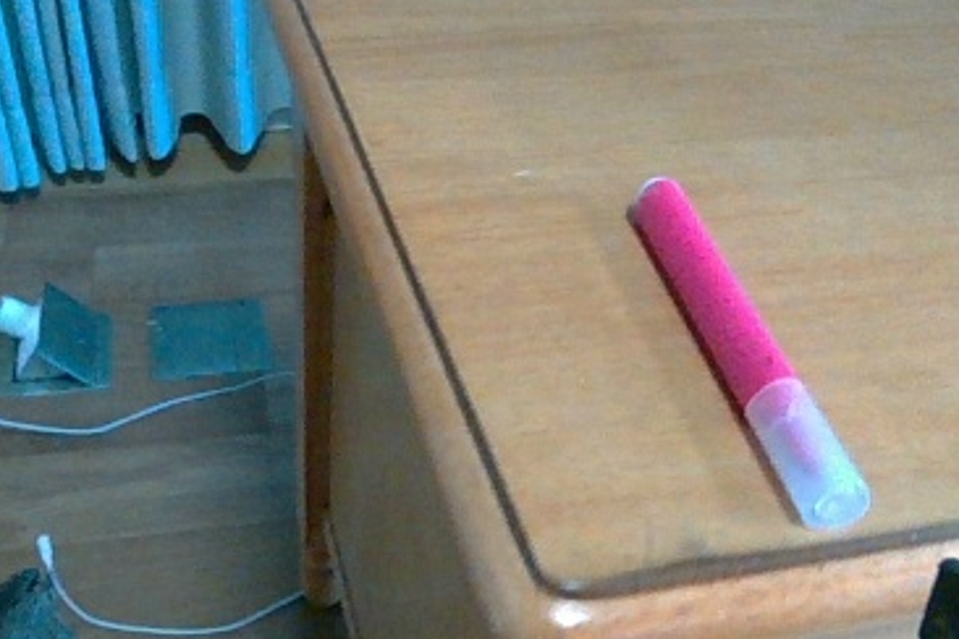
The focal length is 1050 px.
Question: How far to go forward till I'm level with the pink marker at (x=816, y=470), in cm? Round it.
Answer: 13

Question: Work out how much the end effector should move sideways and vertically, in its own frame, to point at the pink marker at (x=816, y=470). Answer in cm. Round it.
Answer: 9 to the right and 7 down

